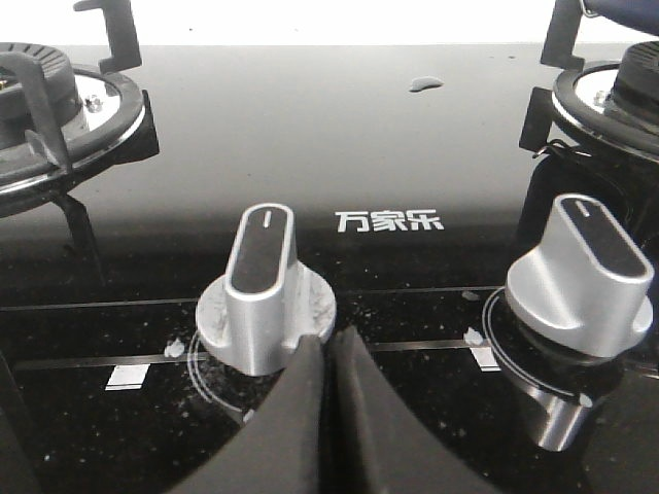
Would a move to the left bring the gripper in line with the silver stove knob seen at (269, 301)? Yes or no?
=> Yes.
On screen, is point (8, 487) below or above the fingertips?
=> Below.
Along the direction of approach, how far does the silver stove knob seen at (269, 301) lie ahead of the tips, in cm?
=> 2
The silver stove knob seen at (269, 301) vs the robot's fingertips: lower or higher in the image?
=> Higher.
